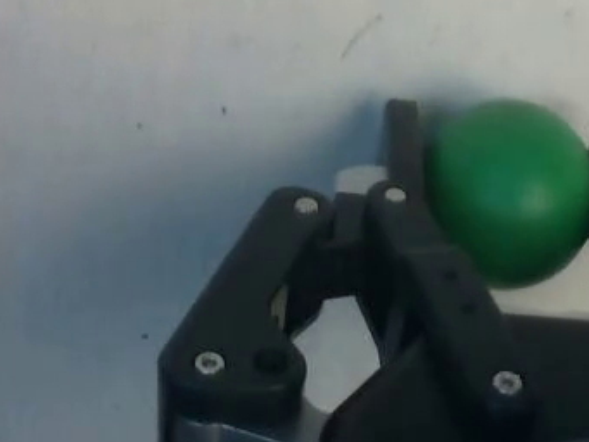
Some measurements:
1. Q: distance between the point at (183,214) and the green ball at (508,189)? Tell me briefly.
Somewhere around 93 millimetres.
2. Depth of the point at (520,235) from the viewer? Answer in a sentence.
I'd say 216 millimetres.
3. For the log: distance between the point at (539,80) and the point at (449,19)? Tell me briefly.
Estimated: 29 millimetres.
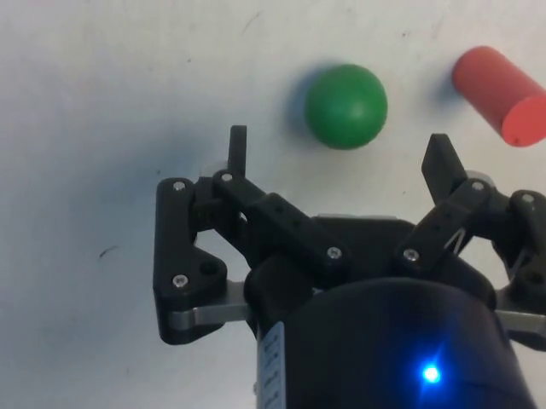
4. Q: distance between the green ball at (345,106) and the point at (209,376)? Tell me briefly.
Somewhere around 277 millimetres.
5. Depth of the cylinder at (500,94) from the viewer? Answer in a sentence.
I'd say 255 millimetres.
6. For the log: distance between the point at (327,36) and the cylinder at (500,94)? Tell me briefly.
Estimated: 91 millimetres.
